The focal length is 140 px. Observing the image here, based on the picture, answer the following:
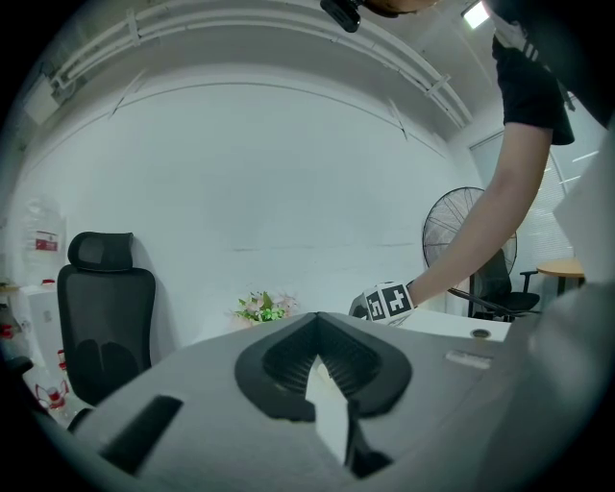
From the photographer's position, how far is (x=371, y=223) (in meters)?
0.716

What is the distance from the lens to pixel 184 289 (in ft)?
1.417

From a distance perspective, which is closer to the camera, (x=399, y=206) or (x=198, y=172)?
(x=198, y=172)

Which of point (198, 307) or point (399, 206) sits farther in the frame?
point (399, 206)

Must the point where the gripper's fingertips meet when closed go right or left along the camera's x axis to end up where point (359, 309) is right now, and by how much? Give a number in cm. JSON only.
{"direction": "right", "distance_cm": 12.5}

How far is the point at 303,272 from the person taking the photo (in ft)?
1.901

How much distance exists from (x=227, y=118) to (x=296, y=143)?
1.308 feet

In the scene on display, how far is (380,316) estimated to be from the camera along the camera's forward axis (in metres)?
0.228

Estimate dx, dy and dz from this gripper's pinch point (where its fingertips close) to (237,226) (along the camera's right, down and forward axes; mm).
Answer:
(-286, -121, 414)

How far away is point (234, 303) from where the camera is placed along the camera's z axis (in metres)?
0.484

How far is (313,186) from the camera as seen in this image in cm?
64.3

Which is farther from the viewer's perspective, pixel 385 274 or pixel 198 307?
pixel 385 274

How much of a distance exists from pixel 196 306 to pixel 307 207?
1.974 feet

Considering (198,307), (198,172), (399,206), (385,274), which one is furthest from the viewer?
(399,206)

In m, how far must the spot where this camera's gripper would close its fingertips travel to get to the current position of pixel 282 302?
0.298

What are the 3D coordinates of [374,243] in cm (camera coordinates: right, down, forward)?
(32.9, -0.1, 70.6)

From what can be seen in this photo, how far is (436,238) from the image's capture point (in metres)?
0.799

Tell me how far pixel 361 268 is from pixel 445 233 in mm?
709

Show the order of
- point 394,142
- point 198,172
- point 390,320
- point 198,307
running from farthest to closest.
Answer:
point 394,142 > point 198,172 > point 198,307 > point 390,320

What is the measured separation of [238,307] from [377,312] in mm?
403

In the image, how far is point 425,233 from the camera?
83.2 cm

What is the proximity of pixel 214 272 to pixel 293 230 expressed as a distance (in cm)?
34.7

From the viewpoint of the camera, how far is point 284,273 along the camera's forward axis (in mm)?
557

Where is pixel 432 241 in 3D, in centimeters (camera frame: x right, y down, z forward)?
(83.1, -1.4, 80.9)

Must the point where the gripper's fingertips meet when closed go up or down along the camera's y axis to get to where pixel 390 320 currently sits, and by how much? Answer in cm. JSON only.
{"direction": "down", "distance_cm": 7.6}

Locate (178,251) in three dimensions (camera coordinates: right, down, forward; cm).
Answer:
(-50.0, 2.9, 44.0)

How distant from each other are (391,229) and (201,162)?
100.9cm
